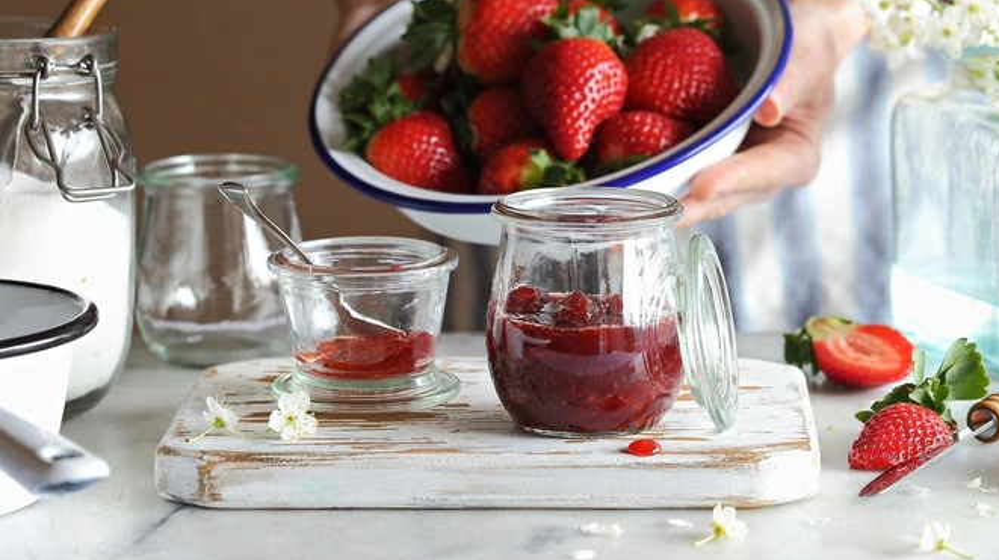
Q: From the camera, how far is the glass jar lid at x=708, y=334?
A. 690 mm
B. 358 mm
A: A. 690 mm
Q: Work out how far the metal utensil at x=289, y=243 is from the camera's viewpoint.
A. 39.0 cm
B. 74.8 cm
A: B. 74.8 cm
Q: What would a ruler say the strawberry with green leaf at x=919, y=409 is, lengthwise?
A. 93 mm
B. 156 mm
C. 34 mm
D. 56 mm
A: D. 56 mm
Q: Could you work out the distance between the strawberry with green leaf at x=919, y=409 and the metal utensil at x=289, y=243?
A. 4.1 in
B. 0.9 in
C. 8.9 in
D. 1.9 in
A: C. 8.9 in
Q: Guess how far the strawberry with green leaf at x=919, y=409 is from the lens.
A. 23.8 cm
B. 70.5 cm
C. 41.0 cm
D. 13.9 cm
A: B. 70.5 cm
